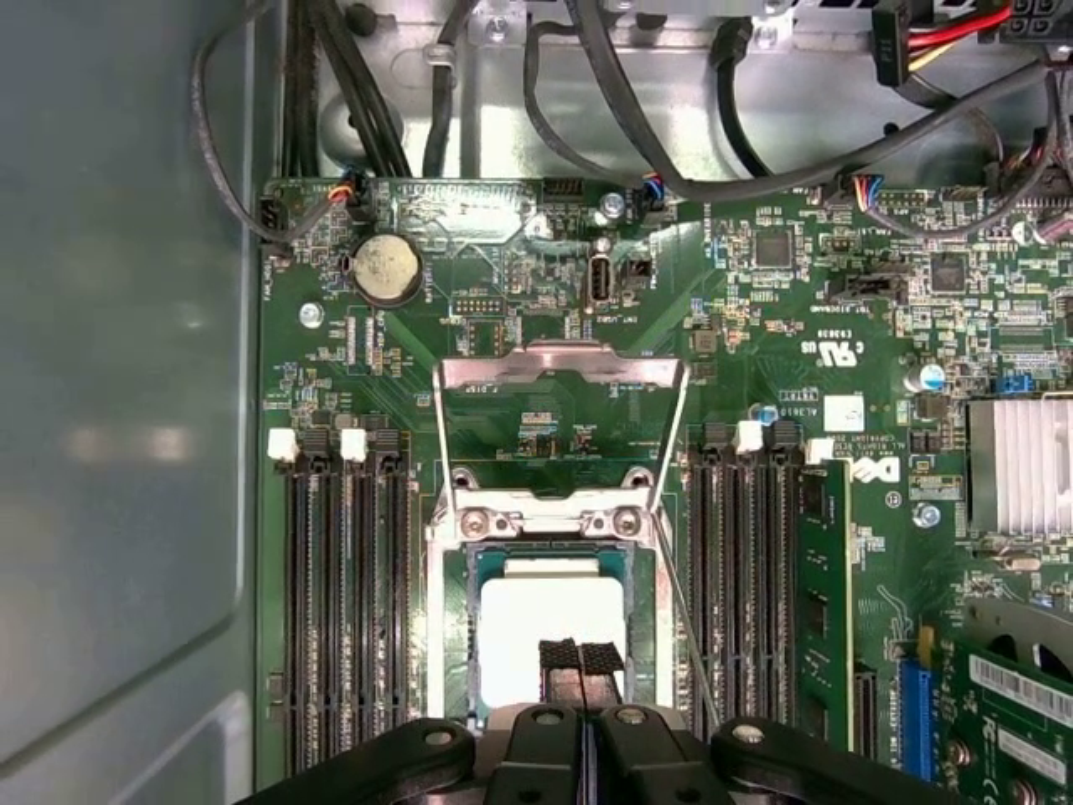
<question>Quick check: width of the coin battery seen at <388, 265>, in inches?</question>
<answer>roughly 0.9 inches</answer>
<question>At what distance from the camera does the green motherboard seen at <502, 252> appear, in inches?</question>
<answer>That's 8.3 inches.</answer>
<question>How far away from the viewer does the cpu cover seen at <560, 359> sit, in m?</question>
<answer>Around 0.153 metres.</answer>
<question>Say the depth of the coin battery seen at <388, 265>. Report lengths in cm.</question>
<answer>The coin battery seen at <388, 265> sits about 20.3 centimetres away.</answer>
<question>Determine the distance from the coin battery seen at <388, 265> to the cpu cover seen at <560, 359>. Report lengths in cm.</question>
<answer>My estimate is 7.9 centimetres.</answer>
